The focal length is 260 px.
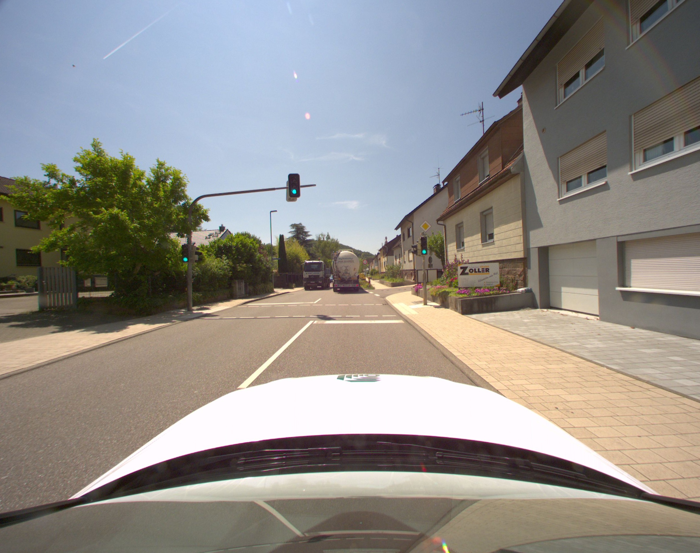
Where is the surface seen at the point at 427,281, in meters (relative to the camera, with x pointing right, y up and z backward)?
(4.89, -0.45, -17.67)

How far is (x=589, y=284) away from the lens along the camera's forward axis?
746 cm

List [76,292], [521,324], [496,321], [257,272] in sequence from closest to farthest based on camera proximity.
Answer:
[521,324], [496,321], [76,292], [257,272]

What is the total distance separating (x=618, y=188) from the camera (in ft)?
20.2

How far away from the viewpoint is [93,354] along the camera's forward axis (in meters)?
5.50

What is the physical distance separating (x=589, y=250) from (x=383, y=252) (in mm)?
54144

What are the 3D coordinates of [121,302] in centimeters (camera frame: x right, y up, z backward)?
(-949, -109, -1066)

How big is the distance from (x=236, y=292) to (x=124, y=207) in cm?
912

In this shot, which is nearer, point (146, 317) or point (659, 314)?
point (659, 314)

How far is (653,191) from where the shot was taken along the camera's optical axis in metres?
5.43

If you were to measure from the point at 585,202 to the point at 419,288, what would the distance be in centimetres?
943

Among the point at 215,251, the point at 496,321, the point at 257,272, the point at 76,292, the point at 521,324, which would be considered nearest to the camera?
the point at 521,324

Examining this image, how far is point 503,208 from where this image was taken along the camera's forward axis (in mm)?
10774

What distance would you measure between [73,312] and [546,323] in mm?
16356

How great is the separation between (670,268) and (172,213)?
17583mm

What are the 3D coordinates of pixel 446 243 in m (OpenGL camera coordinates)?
(6.23, 2.13, -17.76)

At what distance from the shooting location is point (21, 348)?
19.2 ft

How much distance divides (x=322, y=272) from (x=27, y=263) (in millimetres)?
23505

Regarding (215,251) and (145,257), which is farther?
(215,251)

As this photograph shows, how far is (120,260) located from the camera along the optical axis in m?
10.2

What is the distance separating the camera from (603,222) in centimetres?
658

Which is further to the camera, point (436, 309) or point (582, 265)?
point (436, 309)

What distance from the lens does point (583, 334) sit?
5.63 meters
